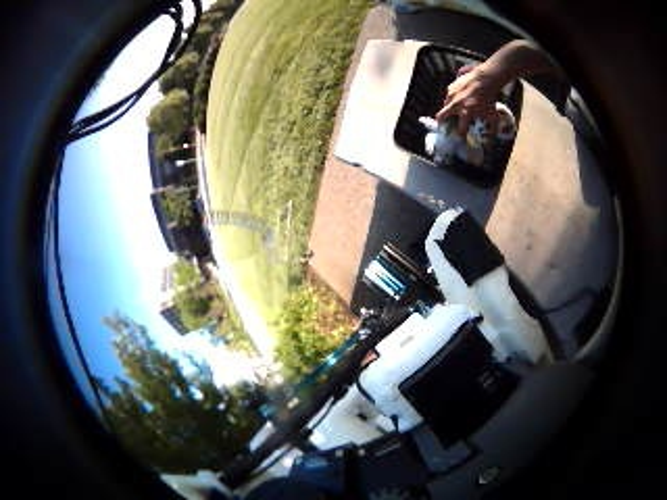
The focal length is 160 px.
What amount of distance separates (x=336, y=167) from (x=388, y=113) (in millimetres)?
964

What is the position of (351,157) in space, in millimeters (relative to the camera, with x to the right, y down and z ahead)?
(82, -387, 636)

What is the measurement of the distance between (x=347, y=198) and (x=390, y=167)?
0.89m

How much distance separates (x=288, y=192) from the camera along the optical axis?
2.03 meters

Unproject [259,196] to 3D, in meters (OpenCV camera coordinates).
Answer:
(-1.407, -0.943, 2.820)

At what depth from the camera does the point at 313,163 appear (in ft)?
4.96

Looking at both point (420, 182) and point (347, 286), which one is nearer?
point (420, 182)

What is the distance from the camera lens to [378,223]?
4.162ft

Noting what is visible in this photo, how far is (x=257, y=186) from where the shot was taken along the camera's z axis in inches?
108.54

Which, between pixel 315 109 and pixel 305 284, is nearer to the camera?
pixel 315 109

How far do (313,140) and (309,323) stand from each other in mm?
2117

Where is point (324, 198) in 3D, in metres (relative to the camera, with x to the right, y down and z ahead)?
(-0.087, -0.491, 1.625)

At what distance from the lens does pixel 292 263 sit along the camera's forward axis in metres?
2.64

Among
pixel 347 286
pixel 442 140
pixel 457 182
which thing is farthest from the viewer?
pixel 347 286

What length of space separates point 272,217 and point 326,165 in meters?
1.59

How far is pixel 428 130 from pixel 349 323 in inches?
84.38

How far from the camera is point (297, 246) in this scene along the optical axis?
234.3cm

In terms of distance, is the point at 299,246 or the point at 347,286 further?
the point at 299,246

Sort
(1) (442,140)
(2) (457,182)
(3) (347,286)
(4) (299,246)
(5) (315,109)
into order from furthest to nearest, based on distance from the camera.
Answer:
1. (4) (299,246)
2. (3) (347,286)
3. (5) (315,109)
4. (2) (457,182)
5. (1) (442,140)

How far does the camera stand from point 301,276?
258.7 cm

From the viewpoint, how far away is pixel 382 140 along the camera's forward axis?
20.18 inches

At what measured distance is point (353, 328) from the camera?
194.1 cm

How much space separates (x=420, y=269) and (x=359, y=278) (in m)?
1.26
